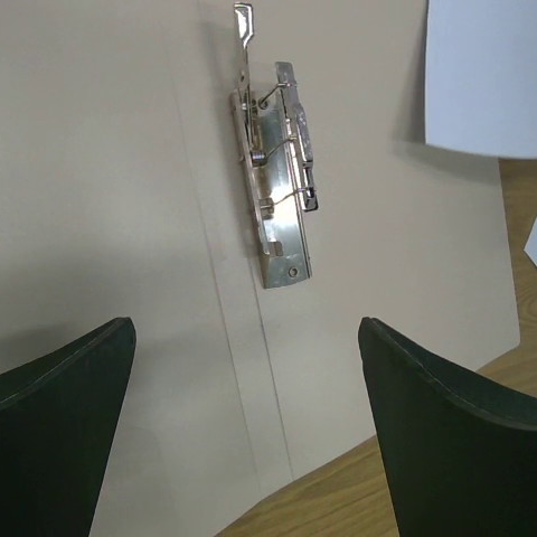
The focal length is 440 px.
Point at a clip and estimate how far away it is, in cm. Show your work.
Pixel: (272, 125)
Edge pixels: (240, 148), (309, 135)
Apparent size = √((309 − 240)² + (148 − 135)²) = 70 px
Real size ≈ 3.3 cm
Distance = focal length × real size ÷ apparent size = 440 × 3.3 ÷ 70 = 20.7 cm
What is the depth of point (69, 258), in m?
0.174
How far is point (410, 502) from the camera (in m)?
0.102
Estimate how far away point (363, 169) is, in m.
0.260
